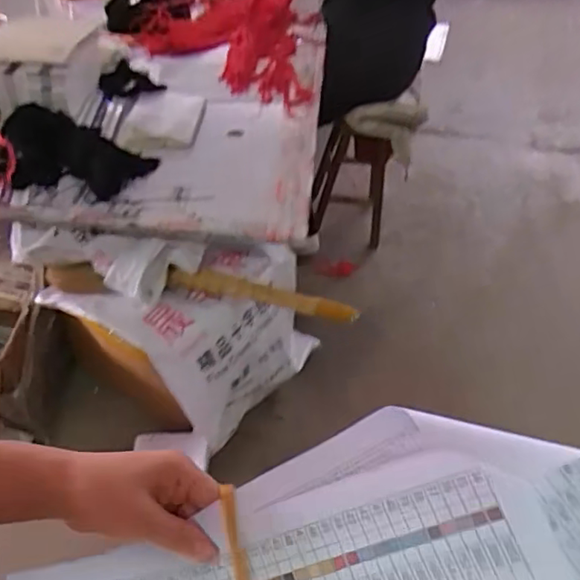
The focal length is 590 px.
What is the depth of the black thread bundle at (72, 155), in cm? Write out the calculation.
Opposite edges: (7, 140), (159, 161)
True size: about 32.0 cm
Size in pixels = sqrt((159 - 7)^2 + (161 - 140)^2) = 153 px
Distance = focal length * true size / size in pixels = 590 * 32.0 / 153 = 123.4 cm
